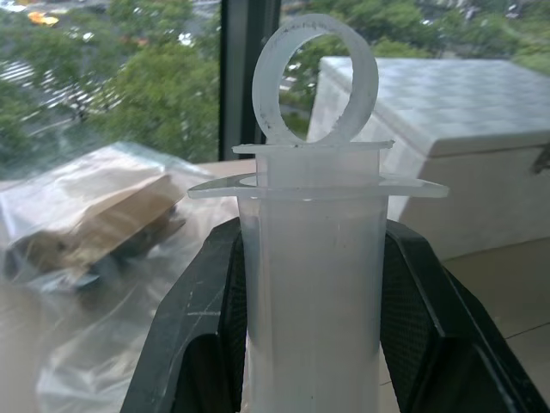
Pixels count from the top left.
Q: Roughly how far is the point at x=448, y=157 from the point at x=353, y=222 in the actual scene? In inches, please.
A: Roughly 11.2in in a straight line.
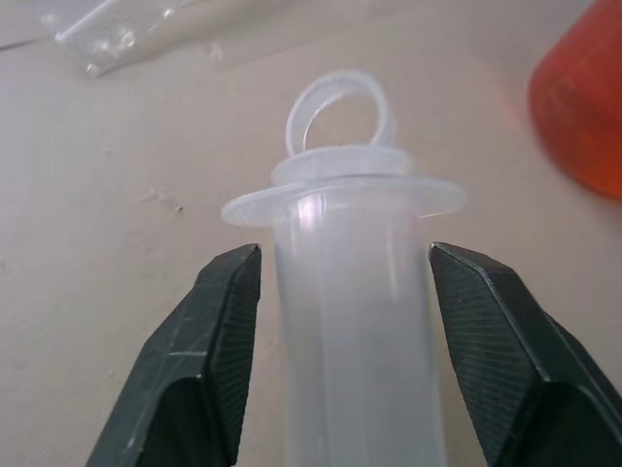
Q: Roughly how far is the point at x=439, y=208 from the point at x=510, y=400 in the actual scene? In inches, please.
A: Roughly 2.1in in a straight line.
